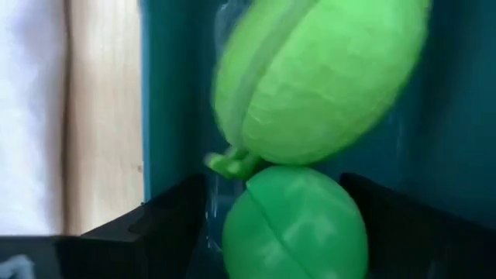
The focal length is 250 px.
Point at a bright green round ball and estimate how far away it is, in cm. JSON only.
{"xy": [294, 225], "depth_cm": 6.4}
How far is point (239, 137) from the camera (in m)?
0.073
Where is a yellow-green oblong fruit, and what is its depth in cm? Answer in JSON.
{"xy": [318, 77], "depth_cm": 6.0}
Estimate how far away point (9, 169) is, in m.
0.106
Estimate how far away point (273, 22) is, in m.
0.058
